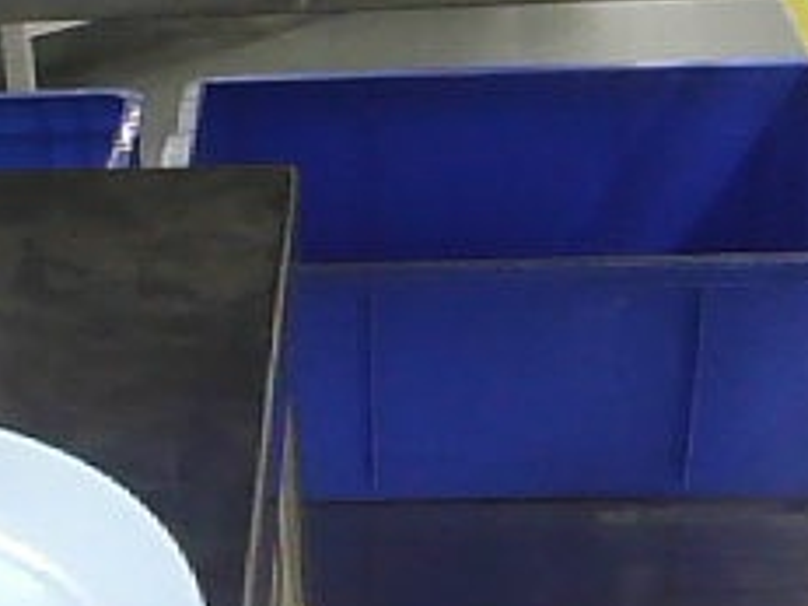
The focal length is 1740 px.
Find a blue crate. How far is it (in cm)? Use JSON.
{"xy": [585, 278], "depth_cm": 103.7}
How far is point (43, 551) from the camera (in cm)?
34.5
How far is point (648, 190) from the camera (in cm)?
120.8
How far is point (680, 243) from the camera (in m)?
1.222
